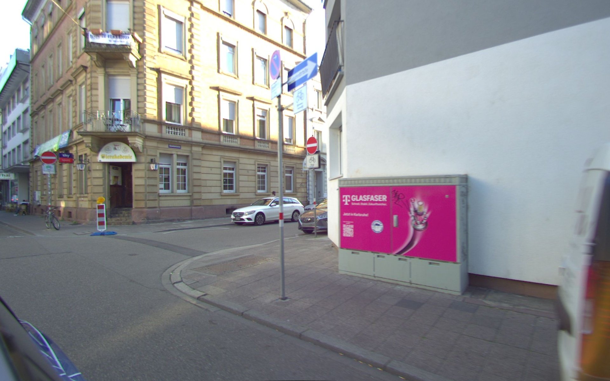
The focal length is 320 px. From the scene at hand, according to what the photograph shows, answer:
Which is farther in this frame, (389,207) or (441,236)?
(389,207)

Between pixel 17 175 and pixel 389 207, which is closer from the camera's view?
pixel 389 207

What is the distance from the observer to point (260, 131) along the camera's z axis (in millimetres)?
23123

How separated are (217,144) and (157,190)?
184 inches

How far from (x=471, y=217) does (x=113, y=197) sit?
1767cm

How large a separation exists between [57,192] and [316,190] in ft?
62.4

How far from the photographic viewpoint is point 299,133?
25861mm

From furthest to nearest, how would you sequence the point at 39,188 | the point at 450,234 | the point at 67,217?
1. the point at 39,188
2. the point at 67,217
3. the point at 450,234

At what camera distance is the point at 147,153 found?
16.5 metres

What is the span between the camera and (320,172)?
92.2 ft

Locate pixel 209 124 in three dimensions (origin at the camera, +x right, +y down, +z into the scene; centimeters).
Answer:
(-559, -385, 1944)

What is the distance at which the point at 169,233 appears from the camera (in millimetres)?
13557

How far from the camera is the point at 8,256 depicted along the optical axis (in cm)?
787

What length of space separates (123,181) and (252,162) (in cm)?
793

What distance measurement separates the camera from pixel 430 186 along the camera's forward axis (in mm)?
4576

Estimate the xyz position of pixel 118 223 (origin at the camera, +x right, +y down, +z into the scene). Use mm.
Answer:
(-9167, 1672, 15949)

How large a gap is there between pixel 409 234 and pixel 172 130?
1589 centimetres

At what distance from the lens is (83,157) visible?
1785 centimetres

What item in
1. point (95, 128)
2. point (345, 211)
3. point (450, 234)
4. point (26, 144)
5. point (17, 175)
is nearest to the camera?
point (450, 234)

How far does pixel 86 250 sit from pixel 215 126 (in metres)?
12.3

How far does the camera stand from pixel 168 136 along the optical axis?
1727 cm

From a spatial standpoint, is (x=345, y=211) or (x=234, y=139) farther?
(x=234, y=139)

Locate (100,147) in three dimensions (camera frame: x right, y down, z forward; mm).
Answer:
(-10199, -2109, 16212)
